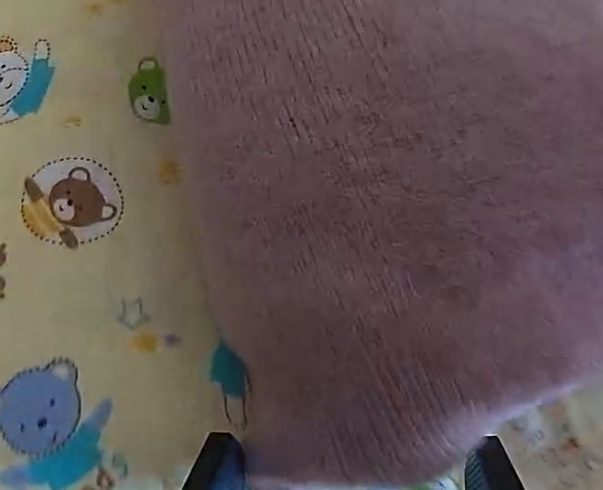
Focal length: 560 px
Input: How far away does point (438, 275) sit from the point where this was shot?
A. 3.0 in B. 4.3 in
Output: B.
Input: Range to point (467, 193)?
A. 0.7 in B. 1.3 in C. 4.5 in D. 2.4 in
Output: C.
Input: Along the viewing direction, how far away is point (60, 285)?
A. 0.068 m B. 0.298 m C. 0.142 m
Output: C.
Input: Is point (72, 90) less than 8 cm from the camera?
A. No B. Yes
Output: A.
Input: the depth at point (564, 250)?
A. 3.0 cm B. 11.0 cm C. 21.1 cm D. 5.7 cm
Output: B.
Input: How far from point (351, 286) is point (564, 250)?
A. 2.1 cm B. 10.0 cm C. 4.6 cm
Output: C.
